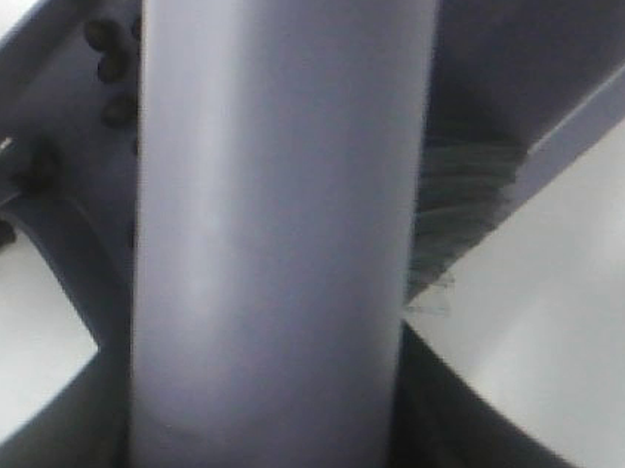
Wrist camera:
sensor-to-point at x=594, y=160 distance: 16 cm
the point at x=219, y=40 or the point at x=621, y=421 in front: The point at x=219, y=40
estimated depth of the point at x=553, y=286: 16 cm
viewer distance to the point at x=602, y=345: 16 cm
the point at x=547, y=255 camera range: 16 cm
